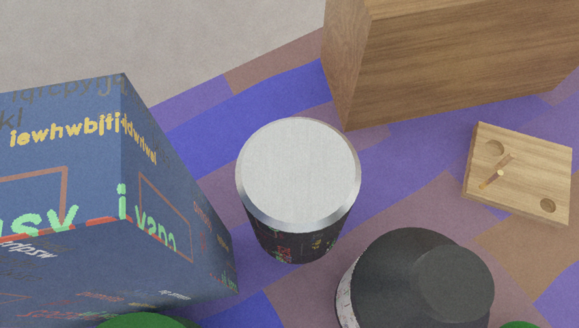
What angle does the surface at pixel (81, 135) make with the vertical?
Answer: 90°
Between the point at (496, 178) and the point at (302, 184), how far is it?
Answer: 17 cm
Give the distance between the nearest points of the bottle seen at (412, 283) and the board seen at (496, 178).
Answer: 9 cm
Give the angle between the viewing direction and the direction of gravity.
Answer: 25°
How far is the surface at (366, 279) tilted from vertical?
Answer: 36°
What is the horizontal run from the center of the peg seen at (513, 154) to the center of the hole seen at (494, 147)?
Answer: 2 cm
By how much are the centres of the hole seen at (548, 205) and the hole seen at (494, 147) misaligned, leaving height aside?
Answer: 6 cm
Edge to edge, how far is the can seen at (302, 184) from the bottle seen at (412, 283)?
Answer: 2 cm
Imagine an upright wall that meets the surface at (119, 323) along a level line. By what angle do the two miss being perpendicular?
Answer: 0°
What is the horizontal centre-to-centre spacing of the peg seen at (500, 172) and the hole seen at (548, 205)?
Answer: 5 cm
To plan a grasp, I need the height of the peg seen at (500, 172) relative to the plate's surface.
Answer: 3 cm
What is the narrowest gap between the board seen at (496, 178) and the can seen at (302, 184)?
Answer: 11 cm
